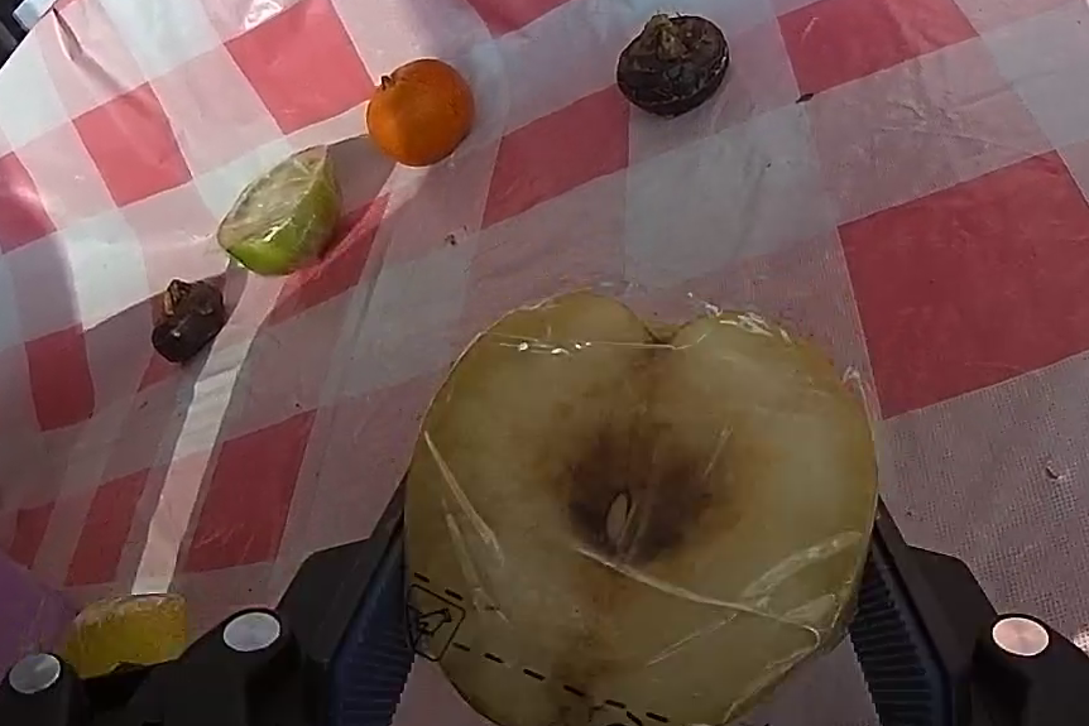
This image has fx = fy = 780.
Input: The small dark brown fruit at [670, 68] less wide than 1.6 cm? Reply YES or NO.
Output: NO
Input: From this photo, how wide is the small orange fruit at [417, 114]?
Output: approximately 4.4 cm
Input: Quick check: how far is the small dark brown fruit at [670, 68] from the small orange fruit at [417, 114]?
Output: approximately 11.2 cm
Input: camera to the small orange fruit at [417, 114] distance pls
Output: approximately 29.3 cm
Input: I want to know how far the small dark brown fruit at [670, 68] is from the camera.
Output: approximately 23.5 cm
